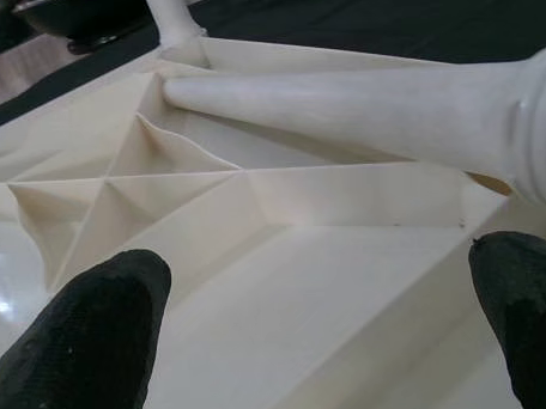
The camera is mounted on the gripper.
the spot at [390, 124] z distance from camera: 19 cm
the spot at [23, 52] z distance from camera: 120 cm
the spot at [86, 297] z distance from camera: 8 cm
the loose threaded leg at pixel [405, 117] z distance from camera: 18 cm
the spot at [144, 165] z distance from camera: 32 cm
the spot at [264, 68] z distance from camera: 41 cm
